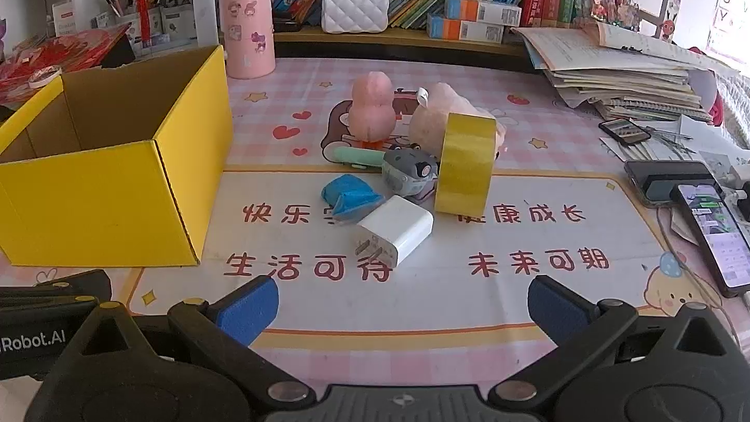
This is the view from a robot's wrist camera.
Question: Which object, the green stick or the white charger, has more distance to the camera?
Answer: the green stick

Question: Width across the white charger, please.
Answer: roughly 0.060 metres

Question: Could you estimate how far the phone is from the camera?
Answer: roughly 0.322 metres

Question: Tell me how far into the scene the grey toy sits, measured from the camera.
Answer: roughly 0.335 metres

